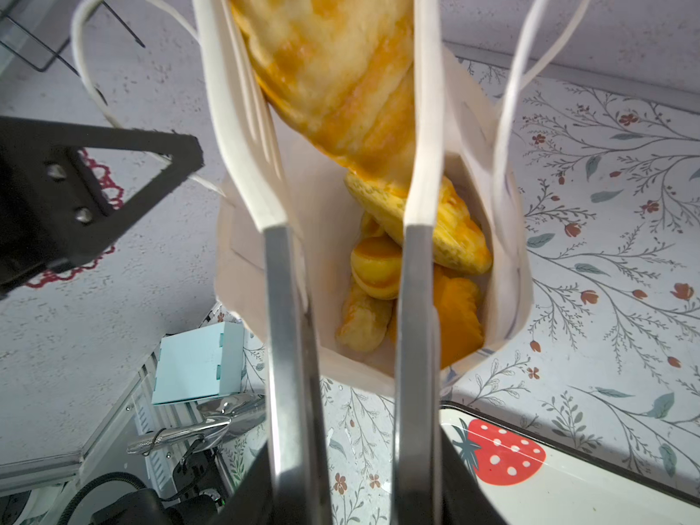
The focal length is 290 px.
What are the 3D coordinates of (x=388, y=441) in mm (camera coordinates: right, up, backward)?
(47, -202, -357)

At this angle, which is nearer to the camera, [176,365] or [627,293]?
[627,293]

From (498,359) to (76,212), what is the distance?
37.4cm

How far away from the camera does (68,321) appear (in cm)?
47.5

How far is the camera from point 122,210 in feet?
0.526

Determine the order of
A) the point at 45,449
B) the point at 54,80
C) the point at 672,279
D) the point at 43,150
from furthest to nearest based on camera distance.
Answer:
the point at 45,449 → the point at 54,80 → the point at 672,279 → the point at 43,150

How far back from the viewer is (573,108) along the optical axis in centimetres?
37.0

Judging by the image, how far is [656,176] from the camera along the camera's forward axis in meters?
0.310

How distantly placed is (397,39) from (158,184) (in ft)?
0.477

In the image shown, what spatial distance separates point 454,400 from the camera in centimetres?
33.6

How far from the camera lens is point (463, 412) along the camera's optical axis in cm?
31.8

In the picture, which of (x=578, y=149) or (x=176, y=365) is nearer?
(x=578, y=149)

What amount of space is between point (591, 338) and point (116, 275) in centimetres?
65.6

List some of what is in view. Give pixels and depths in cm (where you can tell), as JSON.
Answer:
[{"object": "paper bag", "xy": [508, 281]}, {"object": "long golden bread", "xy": [341, 82], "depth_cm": 10.0}]

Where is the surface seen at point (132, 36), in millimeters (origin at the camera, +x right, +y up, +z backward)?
(-261, 255, -356)

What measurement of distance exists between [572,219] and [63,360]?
0.776 m

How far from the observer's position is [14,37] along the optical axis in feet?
0.917

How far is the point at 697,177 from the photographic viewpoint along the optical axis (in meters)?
0.293
